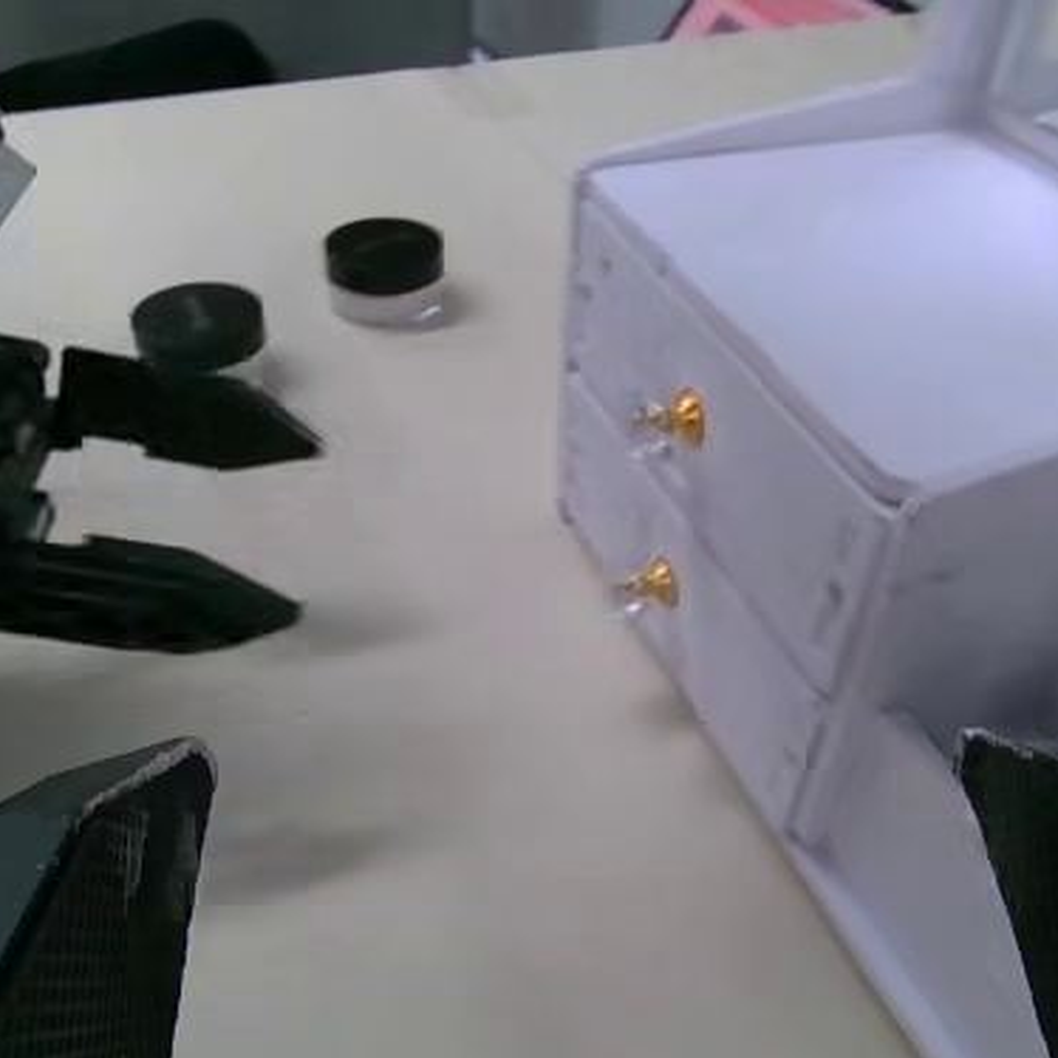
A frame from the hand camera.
Q: Tell me if the round compact at pixel (386, 261) would slide into a 1.1 inches opening without touching the sides. Answer in JSON.
A: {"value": false}
Q: Order the round compact at pixel (386, 261) and the gold knob at pixel (680, 422) by distance to the camera: which is closest? Answer in JSON.
A: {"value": "gold knob"}
